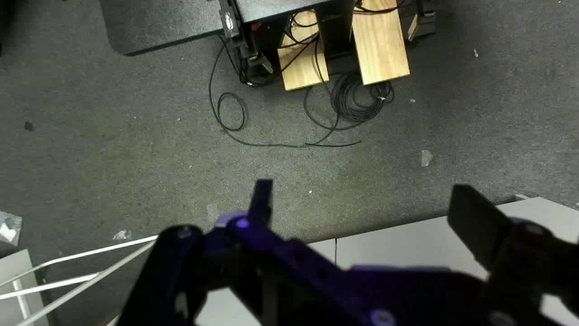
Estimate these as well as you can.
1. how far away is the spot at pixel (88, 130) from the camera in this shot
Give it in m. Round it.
1.30 m
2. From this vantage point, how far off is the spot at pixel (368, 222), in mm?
1236 mm
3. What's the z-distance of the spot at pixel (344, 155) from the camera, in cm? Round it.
123 cm
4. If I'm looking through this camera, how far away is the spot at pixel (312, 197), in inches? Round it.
49 in
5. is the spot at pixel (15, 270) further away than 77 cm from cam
Yes
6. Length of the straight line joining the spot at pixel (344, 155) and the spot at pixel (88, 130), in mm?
1000 mm
